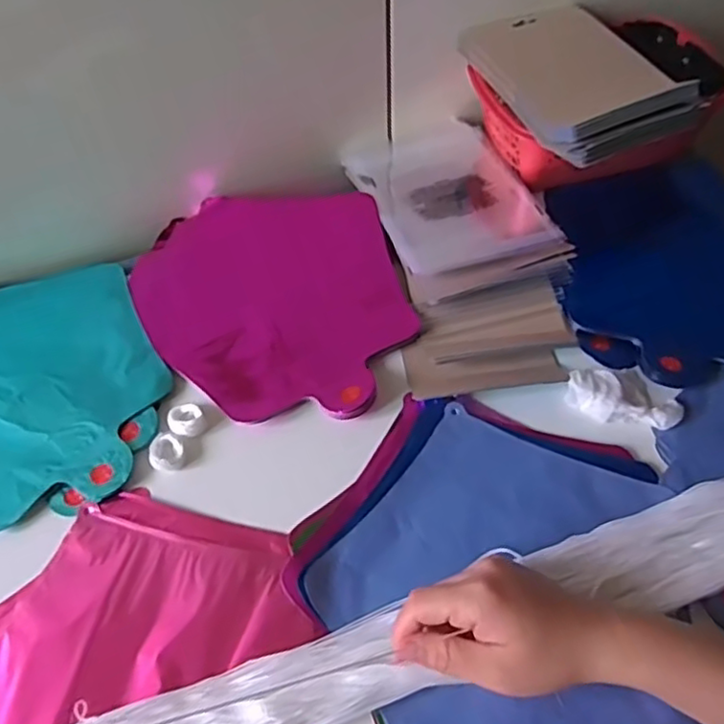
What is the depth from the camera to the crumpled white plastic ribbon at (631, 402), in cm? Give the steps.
Edge pixels: (566, 394), (684, 409)
Actual span across the line of sight ≈ 8.5 cm
Span in pixels = √((684 - 566)² + (409 - 394)²) = 119 px
Focal length ≈ 660 px
Depth = focal length · actual span / span in pixels = 660 · 8.5 / 119 = 47.1 cm
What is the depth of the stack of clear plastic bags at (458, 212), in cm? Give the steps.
Edge pixels: (343, 158), (569, 251)
Actual span across the line of sight ≈ 21.8 cm
Span in pixels = √((569 - 343)² + (251 - 158)²) = 244 px
Depth = focal length · actual span / span in pixels = 660 · 21.8 / 244 = 59.0 cm
